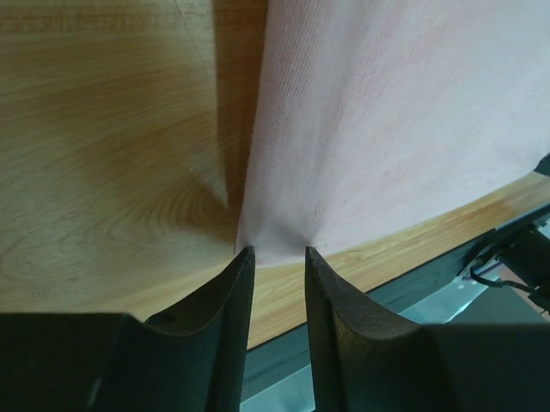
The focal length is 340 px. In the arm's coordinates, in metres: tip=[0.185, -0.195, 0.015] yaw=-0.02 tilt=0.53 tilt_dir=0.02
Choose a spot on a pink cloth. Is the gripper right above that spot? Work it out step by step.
Pink cloth: at (404, 107)
Going straight down, the gripper lands at: (272, 246)
Gap right in the image ~ 0.065 m
Gap up in the image ~ 0.049 m
Image right, in the arm's axes = (cos(yaw), sin(yaw)) = (cos(-0.02), sin(-0.02)) = (1.000, -0.020)
Image up, in the arm's axes = (-sin(yaw), cos(yaw)) = (0.020, 1.000)
Move = gap right * image right + gap up * image up = 0.065 * (1.000, -0.020) + 0.049 * (0.020, 1.000) = (0.066, 0.048) m
Goal = tip + move = (0.185, -0.195) + (0.066, 0.048) = (0.251, -0.147) m
Distance to move = sqrt(0.066**2 + 0.048**2) = 0.082 m
Lined up (within 0.02 m)? 0.082 >= 0.02, so no
